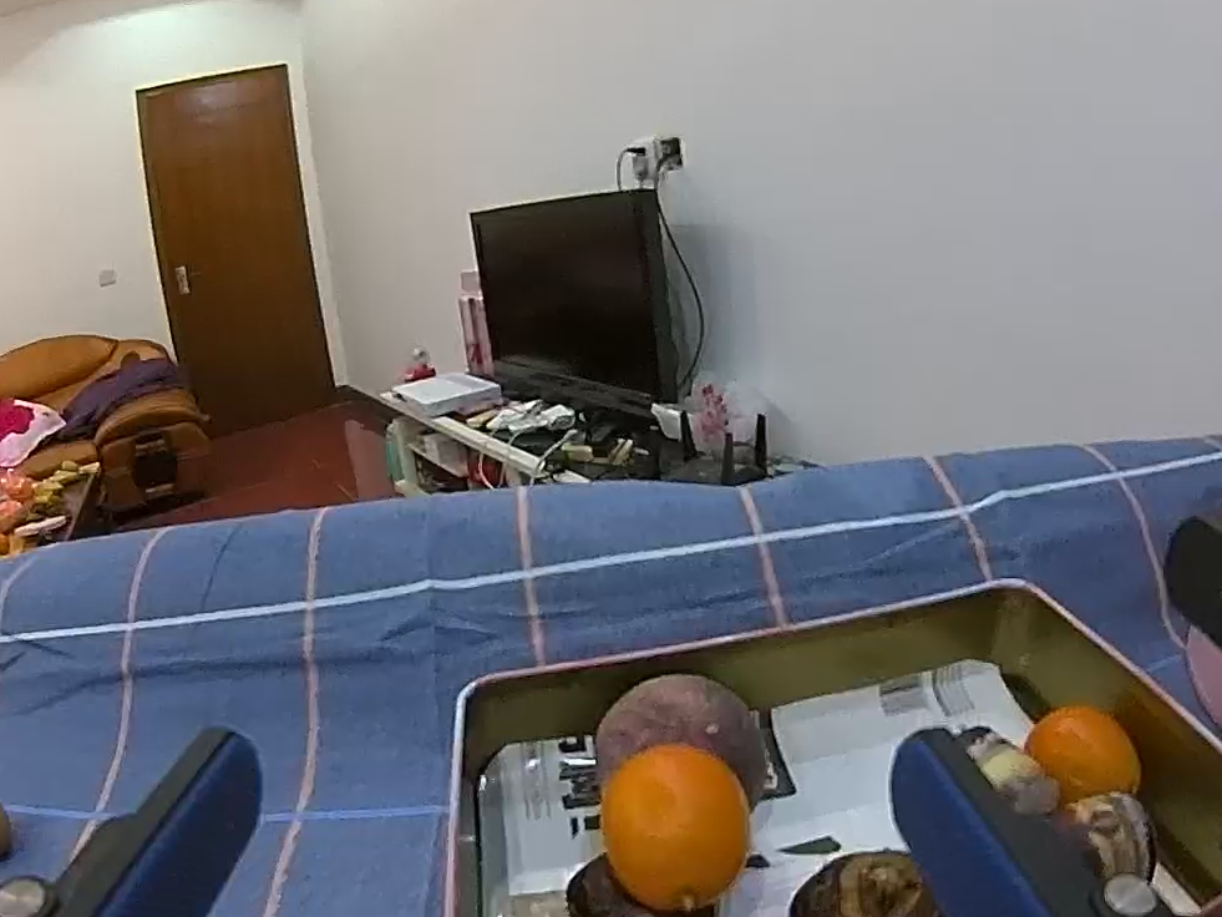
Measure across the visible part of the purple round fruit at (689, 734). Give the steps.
Physical size ≈ 4.7 cm
Endpoints: (599, 723), (763, 744)
Size in pixels = sqrt((763 - 599)^2 + (744 - 723)^2) = 165 px
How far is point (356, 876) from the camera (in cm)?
21.4
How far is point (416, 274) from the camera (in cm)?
298.1
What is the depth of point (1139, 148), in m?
0.71
